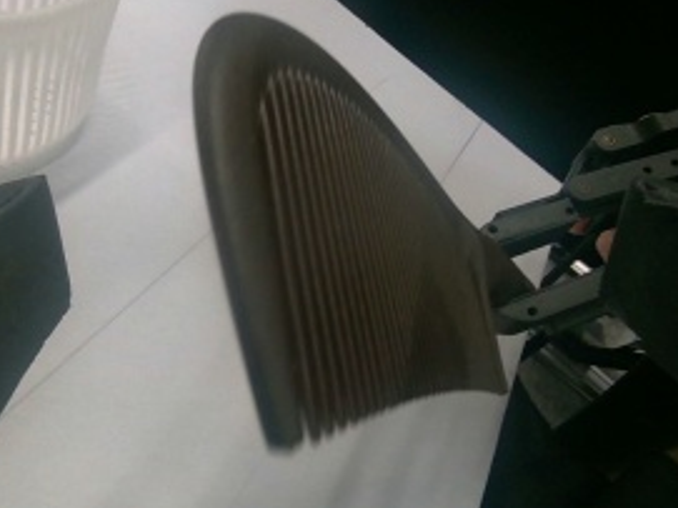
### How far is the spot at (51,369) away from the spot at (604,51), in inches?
24.0 inches

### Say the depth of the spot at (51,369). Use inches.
8.5 inches

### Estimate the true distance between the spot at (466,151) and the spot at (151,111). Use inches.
11.0 inches

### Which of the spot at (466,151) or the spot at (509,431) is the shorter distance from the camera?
the spot at (509,431)

